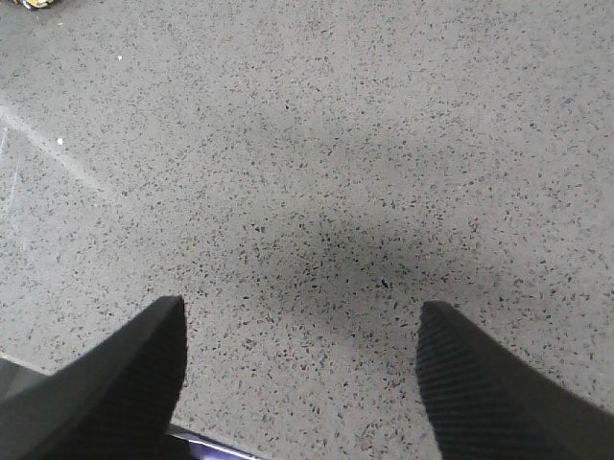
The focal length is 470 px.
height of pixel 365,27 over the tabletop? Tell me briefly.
Measured up from the tabletop, pixel 365,27 is at 0.0 centimeters.
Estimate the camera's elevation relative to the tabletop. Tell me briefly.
The camera is 26.5 centimeters above the tabletop.
